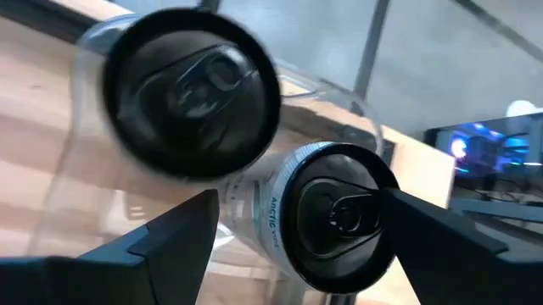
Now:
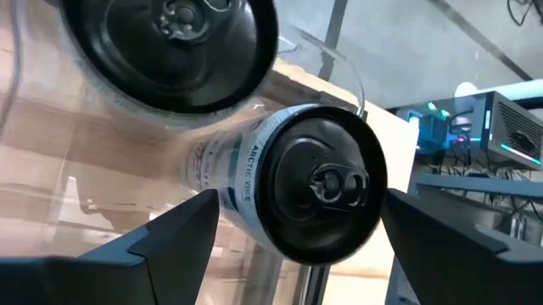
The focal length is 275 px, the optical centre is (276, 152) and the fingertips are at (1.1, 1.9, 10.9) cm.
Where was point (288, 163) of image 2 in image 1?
[307, 206]
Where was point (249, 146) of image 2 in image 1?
[268, 198]
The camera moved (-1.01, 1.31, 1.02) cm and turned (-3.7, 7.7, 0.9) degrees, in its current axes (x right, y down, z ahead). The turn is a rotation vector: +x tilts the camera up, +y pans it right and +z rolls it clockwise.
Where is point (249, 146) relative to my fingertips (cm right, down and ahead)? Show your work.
Match in image 1: (268, 198)
Lens distortion: small
Without the rotation = (268, 198) rotated by (3.7, -7.7, -0.9) degrees = (231, 181)
Parallax in y = 181 − 146 = 35 px
Pixels from centre = 181 − 152 = 29 px
Depth = (focal length × move down − pixels from centre × move ahead) / parallax = (275 × 1.31 − 29 × 1.02) / 35 = (360.25 − 29.58) / 35 = 330.67 / 35 = 9.4 cm
Right of the camera = (x − centre x) × depth / focal length = (249 − 276) × 9.4 / 275 = -0.9 cm
Down from the camera = (y − centre y) × depth / focal length = (146 − 152) × 9.4 / 275 = -0.2 cm
From the fingertips = (right, down, depth) − fingertips = (-0.9, -0.2, 9.4) − (1.1, 1.9, 10.9) = (-2.0, -2.1, -1.5) cm
Between the fingers? no
